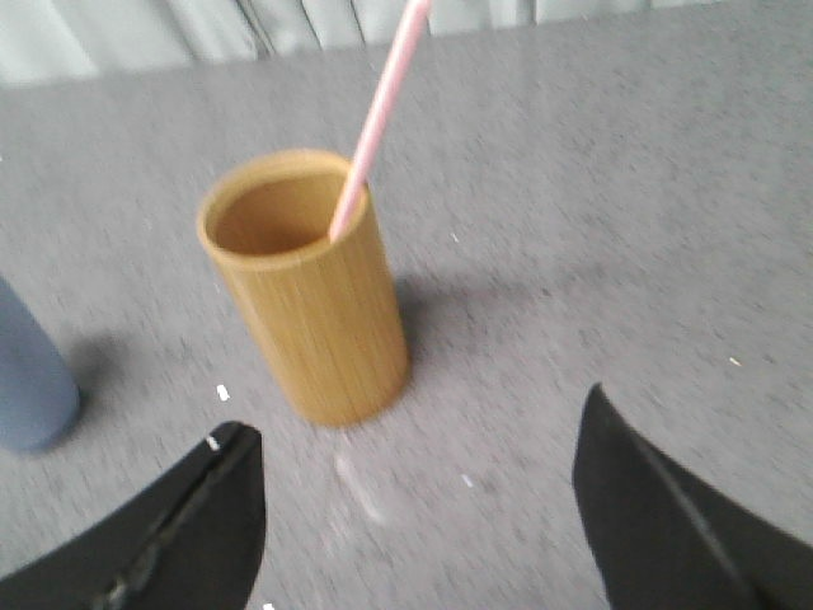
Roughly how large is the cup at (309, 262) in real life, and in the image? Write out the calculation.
True span ≈ 14.9 cm
Edges: (254, 160), (387, 405)
Apparent span = √((387 − 254)² + (405 − 160)²) = 279 px
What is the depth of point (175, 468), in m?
0.09
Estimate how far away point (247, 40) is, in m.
0.68
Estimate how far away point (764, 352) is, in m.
0.34
